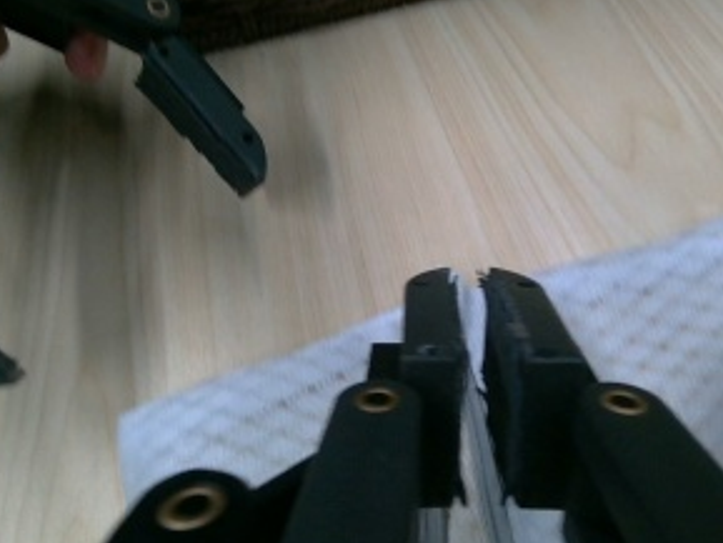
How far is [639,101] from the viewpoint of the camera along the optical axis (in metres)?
0.17

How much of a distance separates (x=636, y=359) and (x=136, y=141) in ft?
0.58

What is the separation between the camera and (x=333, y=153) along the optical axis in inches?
7.14

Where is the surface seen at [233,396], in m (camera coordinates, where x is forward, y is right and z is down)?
(0.130, -0.029, 0.029)

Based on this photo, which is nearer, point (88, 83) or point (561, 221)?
point (561, 221)

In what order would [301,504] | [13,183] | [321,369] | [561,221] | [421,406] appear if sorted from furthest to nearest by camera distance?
[13,183], [561,221], [321,369], [421,406], [301,504]

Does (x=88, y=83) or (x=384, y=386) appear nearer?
(x=384, y=386)

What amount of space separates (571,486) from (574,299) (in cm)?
7.1

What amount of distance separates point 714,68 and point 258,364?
17.3 cm

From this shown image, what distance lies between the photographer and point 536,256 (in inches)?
5.82

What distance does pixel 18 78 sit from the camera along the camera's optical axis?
23.0 centimetres

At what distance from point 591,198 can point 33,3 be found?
0.505 ft

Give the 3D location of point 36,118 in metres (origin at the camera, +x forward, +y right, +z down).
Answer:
(0.216, -0.122, -0.057)

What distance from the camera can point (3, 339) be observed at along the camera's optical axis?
16.7cm

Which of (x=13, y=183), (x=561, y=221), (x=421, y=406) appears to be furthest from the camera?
(x=13, y=183)

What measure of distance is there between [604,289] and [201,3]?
16.9cm

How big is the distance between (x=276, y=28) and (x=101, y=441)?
0.16 meters

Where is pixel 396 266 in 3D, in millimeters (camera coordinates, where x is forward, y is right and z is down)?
(155, 10, -1)

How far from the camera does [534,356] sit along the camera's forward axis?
0.07m

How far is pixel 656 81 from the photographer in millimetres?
172

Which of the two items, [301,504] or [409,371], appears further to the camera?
[409,371]

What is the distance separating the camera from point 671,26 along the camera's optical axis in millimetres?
184

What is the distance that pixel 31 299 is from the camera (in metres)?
0.17
